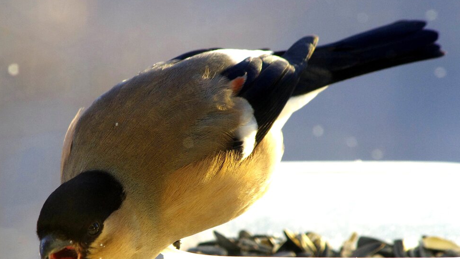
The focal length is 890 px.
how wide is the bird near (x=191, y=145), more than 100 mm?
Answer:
No
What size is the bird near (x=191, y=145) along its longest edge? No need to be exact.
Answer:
A ruler laid along the bird near (x=191, y=145) would read about 14 cm.
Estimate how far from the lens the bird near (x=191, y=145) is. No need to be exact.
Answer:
The bird near (x=191, y=145) has a depth from the camera of 30 cm.
